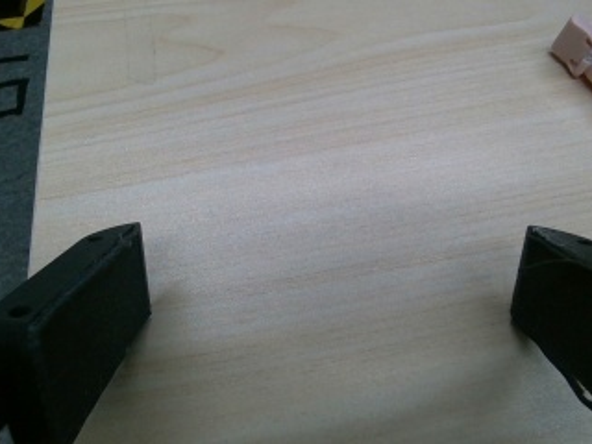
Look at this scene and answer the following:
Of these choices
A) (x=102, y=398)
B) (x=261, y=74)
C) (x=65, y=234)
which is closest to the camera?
(x=102, y=398)

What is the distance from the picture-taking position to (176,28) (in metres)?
0.15

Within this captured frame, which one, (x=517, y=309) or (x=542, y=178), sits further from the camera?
(x=542, y=178)

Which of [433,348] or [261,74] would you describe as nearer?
[433,348]

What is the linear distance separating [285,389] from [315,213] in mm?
46

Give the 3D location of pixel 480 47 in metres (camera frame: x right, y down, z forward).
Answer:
(0.066, -0.062, 0.143)

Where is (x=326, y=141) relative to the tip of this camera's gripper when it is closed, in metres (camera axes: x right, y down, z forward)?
(0.000, -0.032, 0.009)

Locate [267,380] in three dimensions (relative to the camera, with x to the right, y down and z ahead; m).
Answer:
(-0.006, 0.036, 0.090)

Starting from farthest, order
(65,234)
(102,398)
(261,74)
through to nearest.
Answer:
(261,74), (65,234), (102,398)

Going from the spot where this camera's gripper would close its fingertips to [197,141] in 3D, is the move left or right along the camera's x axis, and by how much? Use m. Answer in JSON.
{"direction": "left", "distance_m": 0.040}

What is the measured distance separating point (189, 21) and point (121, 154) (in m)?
0.06

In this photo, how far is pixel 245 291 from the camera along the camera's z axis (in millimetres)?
100

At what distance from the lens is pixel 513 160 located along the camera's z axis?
0.12 meters

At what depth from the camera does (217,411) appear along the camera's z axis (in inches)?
3.43

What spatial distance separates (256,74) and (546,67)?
10.0cm

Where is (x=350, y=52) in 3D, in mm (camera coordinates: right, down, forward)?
(19, -60, 142)

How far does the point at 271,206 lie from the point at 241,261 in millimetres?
18

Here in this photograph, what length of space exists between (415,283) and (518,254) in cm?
2.9

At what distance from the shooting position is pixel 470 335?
95 millimetres

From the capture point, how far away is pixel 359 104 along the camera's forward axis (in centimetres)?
13.0

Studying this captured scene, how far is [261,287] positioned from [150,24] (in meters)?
0.11

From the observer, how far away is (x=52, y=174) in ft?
0.39

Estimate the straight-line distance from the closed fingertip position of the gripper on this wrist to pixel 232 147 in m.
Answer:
0.04

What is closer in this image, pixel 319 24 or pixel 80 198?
pixel 80 198

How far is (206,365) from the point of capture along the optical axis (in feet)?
0.30

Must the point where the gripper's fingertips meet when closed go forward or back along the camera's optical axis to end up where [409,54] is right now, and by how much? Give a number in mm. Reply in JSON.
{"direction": "forward", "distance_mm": 27}

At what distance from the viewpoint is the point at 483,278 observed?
10.1 centimetres
